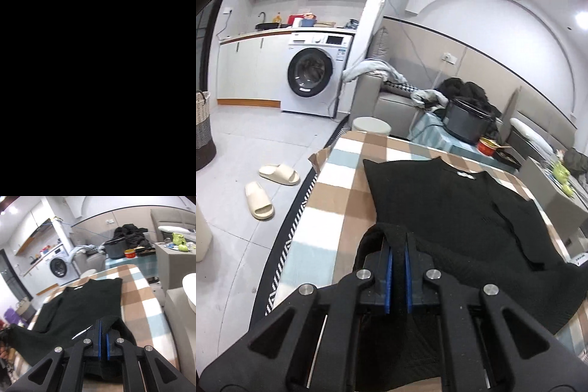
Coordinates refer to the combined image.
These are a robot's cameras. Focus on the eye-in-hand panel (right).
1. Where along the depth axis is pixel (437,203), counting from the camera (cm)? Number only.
38.7
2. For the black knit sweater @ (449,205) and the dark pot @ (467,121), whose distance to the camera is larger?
dark pot
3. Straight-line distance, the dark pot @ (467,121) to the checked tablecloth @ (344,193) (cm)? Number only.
106.5
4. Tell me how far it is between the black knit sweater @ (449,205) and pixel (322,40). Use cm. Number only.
211.5
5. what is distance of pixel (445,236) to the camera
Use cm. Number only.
32.5
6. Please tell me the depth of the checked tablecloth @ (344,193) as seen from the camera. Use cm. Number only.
35.7
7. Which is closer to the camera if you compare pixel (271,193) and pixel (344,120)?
pixel (271,193)
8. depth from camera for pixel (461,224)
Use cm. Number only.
36.1
